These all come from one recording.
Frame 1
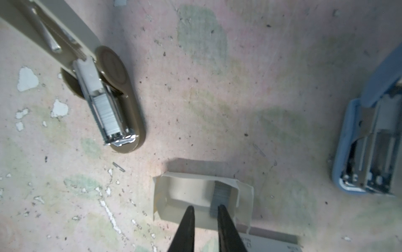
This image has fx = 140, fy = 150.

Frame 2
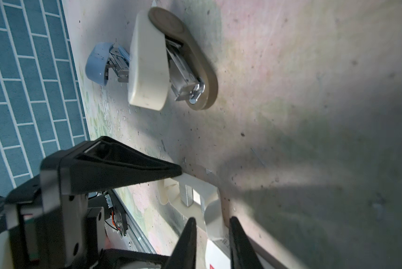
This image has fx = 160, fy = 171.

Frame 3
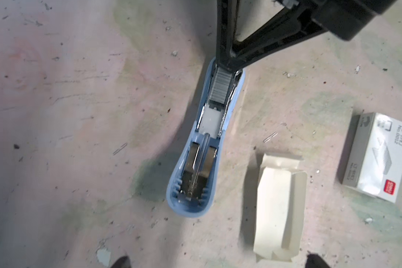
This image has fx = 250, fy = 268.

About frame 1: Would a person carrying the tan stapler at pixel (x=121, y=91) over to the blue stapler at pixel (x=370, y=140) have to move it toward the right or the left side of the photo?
right
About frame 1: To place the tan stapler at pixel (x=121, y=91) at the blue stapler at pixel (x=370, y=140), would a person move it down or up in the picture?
down
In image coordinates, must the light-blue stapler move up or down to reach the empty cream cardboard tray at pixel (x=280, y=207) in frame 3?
down
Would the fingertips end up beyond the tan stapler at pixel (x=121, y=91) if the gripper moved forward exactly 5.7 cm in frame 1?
yes
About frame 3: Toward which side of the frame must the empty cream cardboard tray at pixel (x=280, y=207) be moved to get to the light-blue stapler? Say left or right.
left
